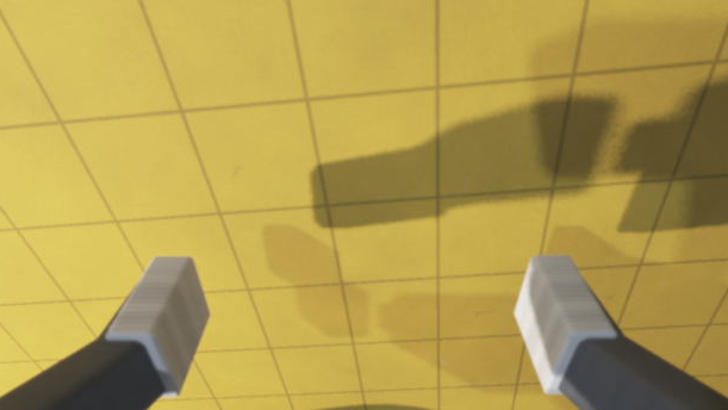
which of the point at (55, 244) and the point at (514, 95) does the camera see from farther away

the point at (55, 244)

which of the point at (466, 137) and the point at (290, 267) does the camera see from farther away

the point at (290, 267)

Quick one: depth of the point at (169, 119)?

roughly 11.4 cm

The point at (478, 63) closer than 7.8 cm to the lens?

no

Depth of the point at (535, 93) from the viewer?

roughly 10.8 cm

